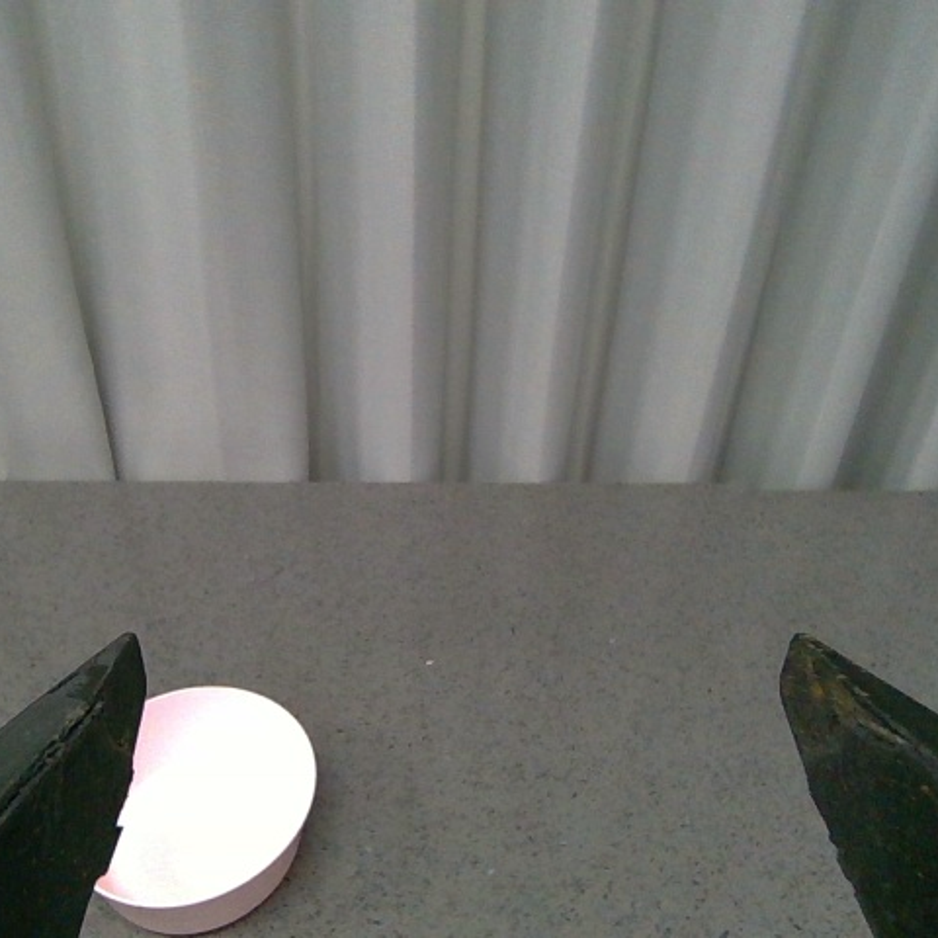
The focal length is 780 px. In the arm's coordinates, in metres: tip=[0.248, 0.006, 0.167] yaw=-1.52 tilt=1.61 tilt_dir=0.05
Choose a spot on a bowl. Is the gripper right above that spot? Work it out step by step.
Bowl: at (212, 806)
Spot straight below the gripper: below the picture
Gap right in the picture ≈ -0.105 m
Gap up in the picture ≈ 0.206 m
Picture right, in the arm's axes = (cos(yaw), sin(yaw)) = (cos(-1.52), sin(-1.52)) = (0.051, -0.999)
Picture up, in the arm's axes = (-sin(yaw), cos(yaw)) = (0.999, 0.051)
Move = gap right · picture right + gap up · picture up = -0.105 · (0.051, -0.999) + 0.206 · (0.999, 0.051) = (0.200, 0.115) m
Goal = tip + move = (0.248, 0.006) + (0.200, 0.115) = (0.448, 0.121) m
Distance to move = √(0.200² + 0.115²) = 0.231 m
Lined up (within 0.02 m)? 0.231 ≥ 0.02, so no
